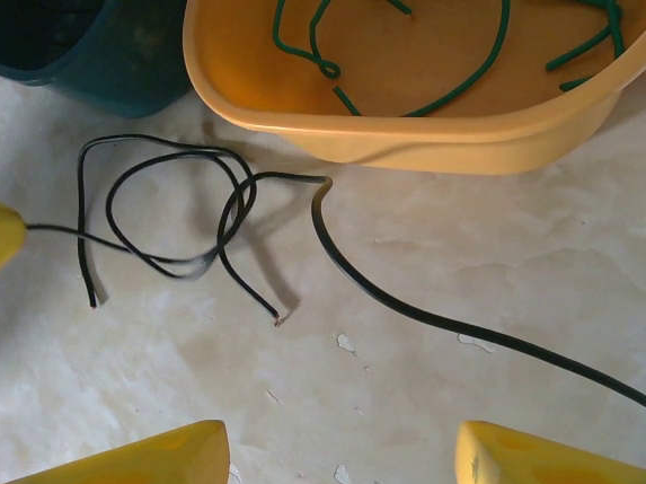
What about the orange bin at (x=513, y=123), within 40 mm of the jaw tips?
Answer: no
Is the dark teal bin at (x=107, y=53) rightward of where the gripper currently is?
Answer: no
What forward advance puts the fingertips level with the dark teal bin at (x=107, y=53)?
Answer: The gripper's remaining advance to be level with the dark teal bin at (x=107, y=53) is 6.1 in.
